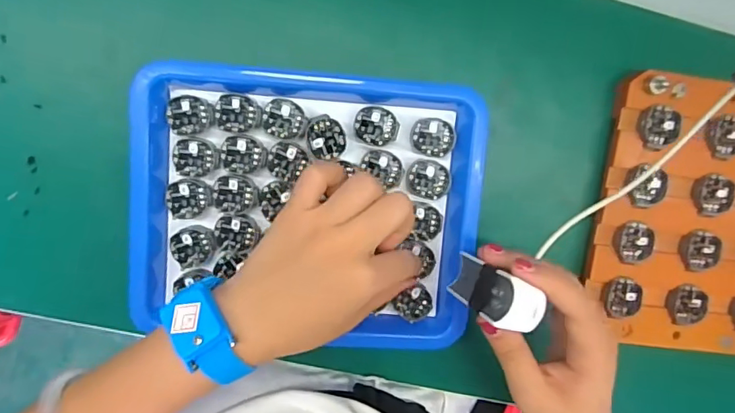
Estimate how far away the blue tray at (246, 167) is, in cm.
33.5
